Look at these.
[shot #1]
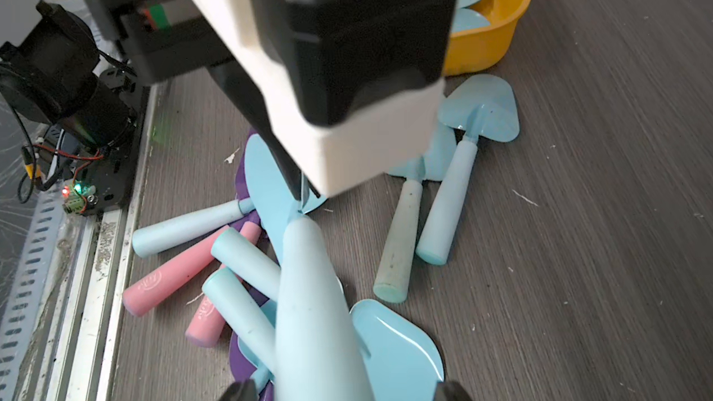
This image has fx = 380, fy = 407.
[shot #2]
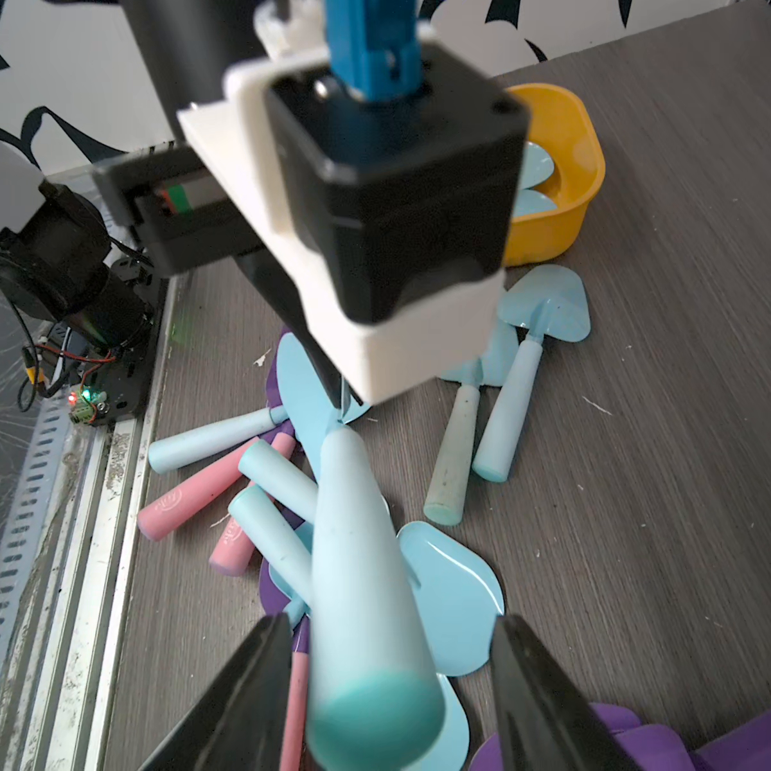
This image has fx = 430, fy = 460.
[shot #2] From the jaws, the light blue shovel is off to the right as seen in the photo.
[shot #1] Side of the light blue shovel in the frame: right.
